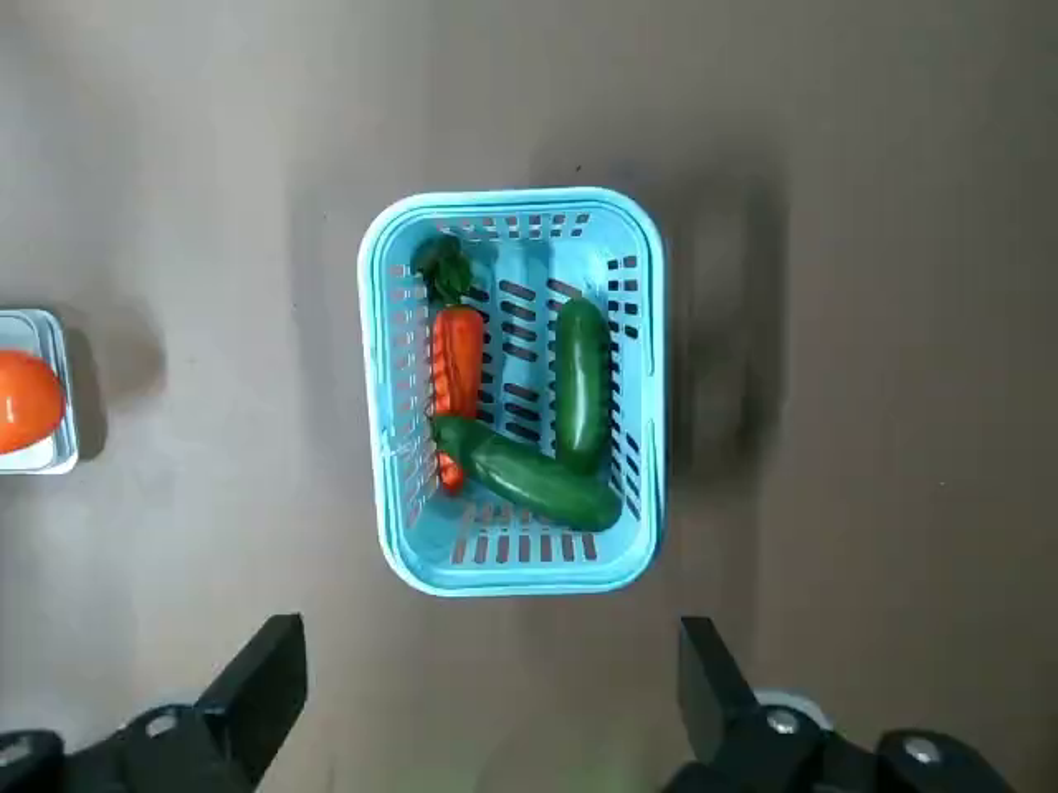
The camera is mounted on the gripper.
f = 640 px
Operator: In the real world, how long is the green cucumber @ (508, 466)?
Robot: 165 mm
